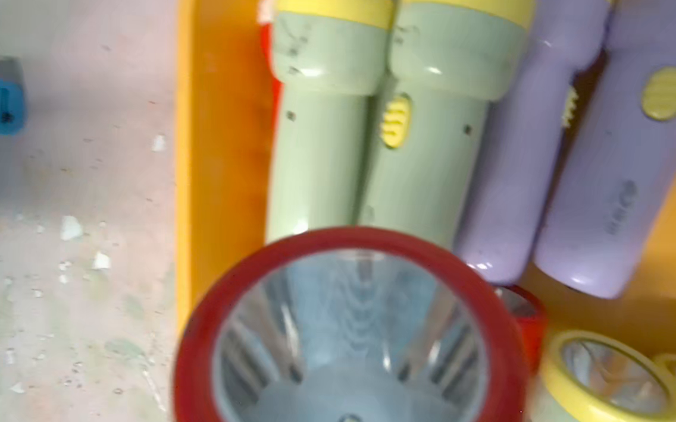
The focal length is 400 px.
Give me the depth of the spot at pixel x=621, y=390. (in meters) Leave out the unit.
0.150
Find the depth of the spot at pixel x=603, y=381. (in meters) Leave out the unit.
0.153
Would you say the spot at pixel x=486, y=69 is behind the spot at pixel x=137, y=109, depth-wise, from the camera's view?
nope
how much farther is the spot at pixel x=201, y=177 compared to the spot at pixel x=483, y=74
(in meters) Leave out the unit.
0.049
Please tell me the depth of the spot at pixel x=401, y=46 as seen from the camera. (in meters) Leave out the unit.
0.134
How far apart are the spot at pixel x=483, y=74 and the spot at pixel x=401, y=46 in real space, point to point? (in meters) Leave out the unit.
0.028
